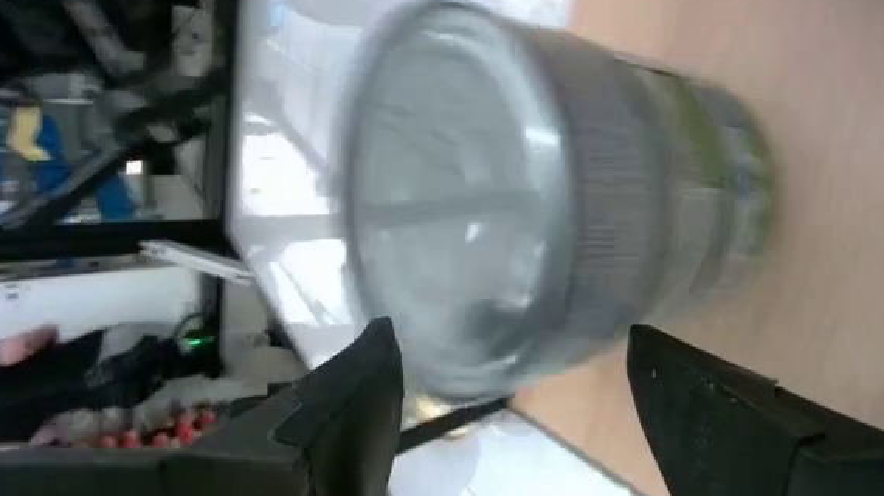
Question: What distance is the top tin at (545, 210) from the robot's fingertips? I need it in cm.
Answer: 3.4

